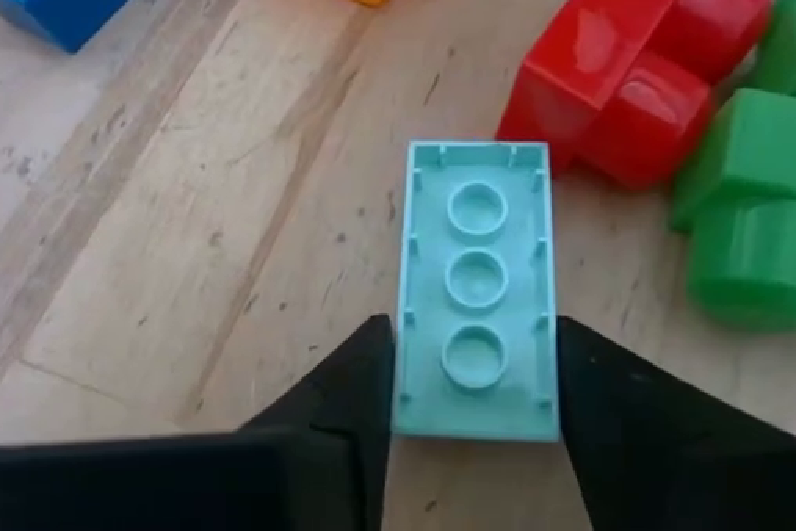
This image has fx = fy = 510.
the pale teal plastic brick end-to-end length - 6.3 centimetres
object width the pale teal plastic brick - 3.1 centimetres
